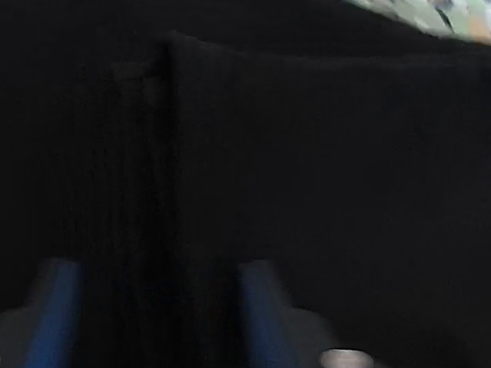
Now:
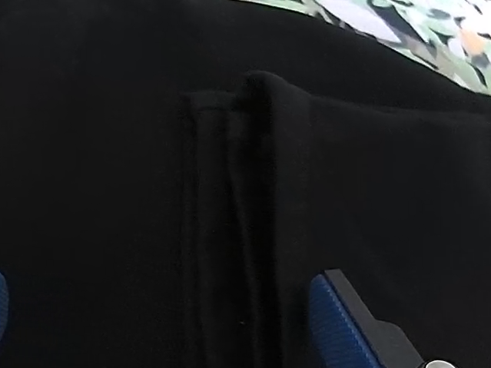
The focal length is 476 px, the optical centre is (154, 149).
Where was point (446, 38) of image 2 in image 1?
out of view
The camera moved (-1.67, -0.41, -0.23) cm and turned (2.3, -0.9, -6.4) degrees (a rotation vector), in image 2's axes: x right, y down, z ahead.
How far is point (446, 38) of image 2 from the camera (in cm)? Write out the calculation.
In image 1: out of view, so can't triangulate
Estimated depth ≈ 25.9 cm
